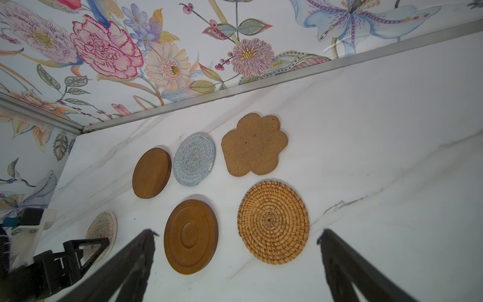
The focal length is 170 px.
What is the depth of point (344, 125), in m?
0.264
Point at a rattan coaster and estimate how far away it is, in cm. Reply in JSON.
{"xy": [272, 212], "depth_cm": 25.5}
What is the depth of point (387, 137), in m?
0.236
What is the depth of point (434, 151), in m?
0.211
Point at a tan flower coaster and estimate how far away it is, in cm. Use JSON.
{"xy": [252, 145], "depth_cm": 30.8}
